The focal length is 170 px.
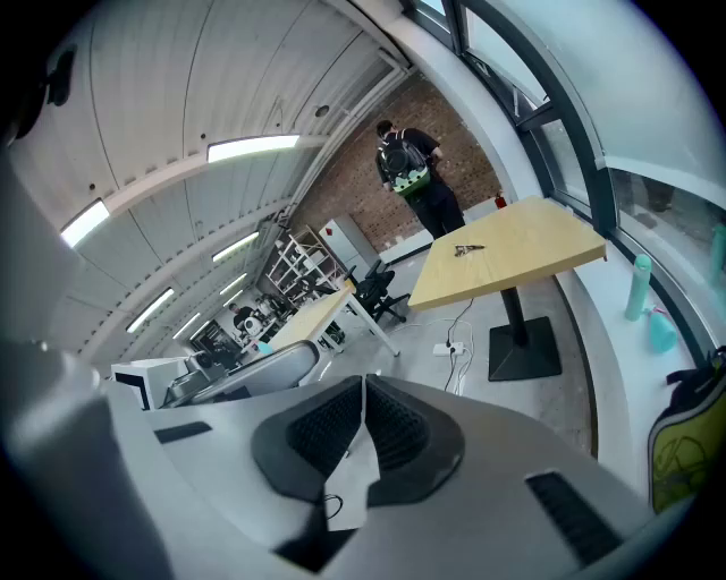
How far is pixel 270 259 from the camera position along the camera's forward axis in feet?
18.87

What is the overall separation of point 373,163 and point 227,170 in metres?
2.32

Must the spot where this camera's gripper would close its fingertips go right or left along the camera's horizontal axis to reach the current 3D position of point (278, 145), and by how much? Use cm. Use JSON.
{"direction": "left", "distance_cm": 106.7}

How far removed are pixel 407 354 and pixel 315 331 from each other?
809 millimetres

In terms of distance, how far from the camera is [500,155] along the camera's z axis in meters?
1.03

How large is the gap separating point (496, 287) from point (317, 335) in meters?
0.96

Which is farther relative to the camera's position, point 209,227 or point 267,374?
point 209,227

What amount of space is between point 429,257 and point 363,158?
9.338 ft

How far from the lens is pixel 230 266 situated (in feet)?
14.90

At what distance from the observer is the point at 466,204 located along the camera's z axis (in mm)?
2335

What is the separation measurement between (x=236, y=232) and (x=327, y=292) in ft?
11.35

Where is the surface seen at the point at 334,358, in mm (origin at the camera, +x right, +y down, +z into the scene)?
(-373, 874, 2072)

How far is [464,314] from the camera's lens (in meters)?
1.30

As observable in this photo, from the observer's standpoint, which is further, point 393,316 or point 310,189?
point 310,189

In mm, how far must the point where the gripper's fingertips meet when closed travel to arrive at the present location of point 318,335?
1002

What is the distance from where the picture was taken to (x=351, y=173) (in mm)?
2904

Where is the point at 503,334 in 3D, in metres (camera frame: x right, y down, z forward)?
(0.896, 0.289, 0.903)

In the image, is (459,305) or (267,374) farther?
(459,305)

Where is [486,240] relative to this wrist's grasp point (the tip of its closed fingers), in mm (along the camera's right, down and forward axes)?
(489, -247, 470)

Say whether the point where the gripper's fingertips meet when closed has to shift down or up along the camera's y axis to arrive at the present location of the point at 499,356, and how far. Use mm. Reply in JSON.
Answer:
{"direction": "down", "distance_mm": 340}

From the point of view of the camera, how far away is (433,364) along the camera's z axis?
1.14 meters

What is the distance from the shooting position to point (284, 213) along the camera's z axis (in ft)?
12.58

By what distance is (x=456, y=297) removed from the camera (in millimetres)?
477

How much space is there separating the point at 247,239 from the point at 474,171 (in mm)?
4540

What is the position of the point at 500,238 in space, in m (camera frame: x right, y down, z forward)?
(0.505, -0.190, 0.518)

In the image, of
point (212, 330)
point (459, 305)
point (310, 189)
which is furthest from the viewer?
point (212, 330)

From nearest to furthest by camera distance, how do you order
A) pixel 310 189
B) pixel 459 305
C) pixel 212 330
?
pixel 459 305
pixel 310 189
pixel 212 330
